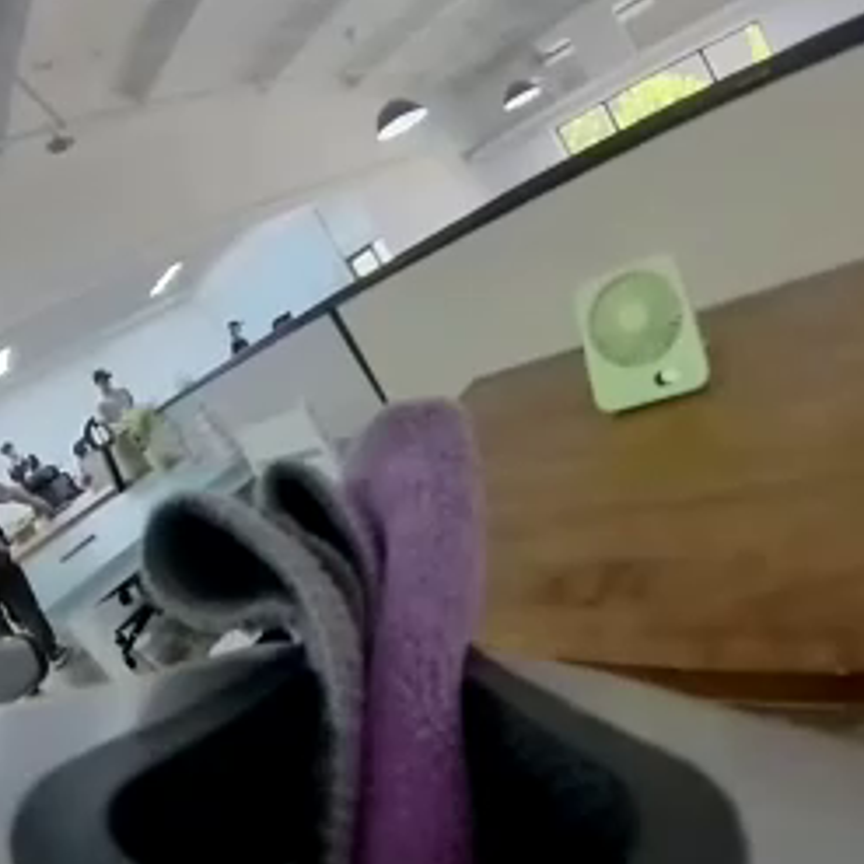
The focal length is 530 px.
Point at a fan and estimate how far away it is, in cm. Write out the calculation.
Location: (638, 334)
Opposite edges: (583, 350), (695, 322)
Apparent span = √((695 - 583)² + (350 - 322)²) = 115 px
Physical span ≈ 13.0 cm
Distance = focal length × physical span / apparent span = 530 × 13.0 / 115 = 59.9 cm
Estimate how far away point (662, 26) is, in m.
4.737
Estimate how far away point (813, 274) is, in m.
0.589
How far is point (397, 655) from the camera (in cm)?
8.9
